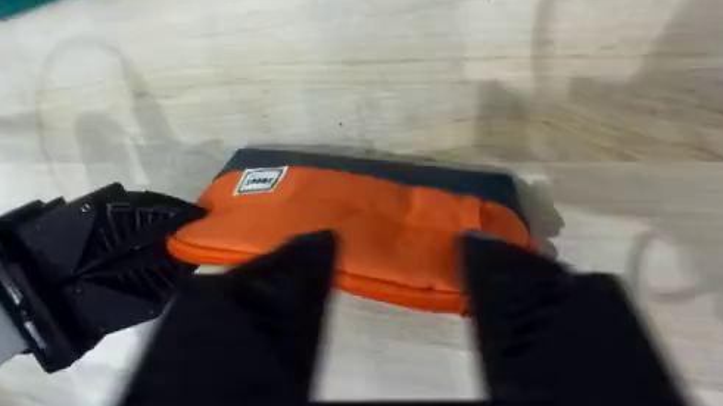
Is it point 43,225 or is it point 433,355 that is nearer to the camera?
point 43,225

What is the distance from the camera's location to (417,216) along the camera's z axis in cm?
29.4

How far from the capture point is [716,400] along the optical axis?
296mm

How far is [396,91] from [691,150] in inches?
6.45

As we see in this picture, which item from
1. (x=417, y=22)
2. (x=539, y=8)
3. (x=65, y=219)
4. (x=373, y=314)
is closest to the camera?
(x=539, y=8)

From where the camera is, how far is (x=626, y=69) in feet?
0.86

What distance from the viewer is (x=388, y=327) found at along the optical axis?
0.40 m

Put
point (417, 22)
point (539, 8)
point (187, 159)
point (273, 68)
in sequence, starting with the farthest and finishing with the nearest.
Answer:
point (187, 159)
point (273, 68)
point (417, 22)
point (539, 8)

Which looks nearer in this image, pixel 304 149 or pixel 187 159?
pixel 304 149

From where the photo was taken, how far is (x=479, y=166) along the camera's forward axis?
1.041ft

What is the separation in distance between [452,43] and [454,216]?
3.86 inches

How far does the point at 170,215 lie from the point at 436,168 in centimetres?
16.8

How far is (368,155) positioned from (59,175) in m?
0.34

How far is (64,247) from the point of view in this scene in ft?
1.12

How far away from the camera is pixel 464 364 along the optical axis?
1.226ft

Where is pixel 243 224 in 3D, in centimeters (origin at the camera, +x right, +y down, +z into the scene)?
(-6.8, 1.2, 31.9)

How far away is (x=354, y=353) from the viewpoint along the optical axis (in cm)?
42.3

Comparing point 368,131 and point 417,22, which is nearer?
point 417,22

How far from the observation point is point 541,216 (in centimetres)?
30.9

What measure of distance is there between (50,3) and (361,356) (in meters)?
0.38

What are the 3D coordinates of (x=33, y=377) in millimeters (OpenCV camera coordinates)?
(-411, 220, 701)

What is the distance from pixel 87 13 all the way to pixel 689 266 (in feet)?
1.50

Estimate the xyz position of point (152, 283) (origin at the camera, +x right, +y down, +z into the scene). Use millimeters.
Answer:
(-134, 52, 355)
